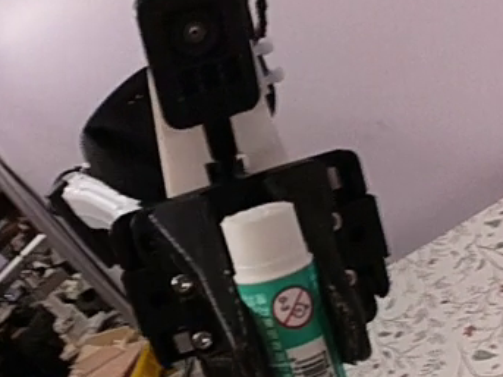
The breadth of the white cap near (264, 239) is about 1.7 centimeters.
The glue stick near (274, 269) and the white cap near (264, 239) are 0.7 centimeters apart.
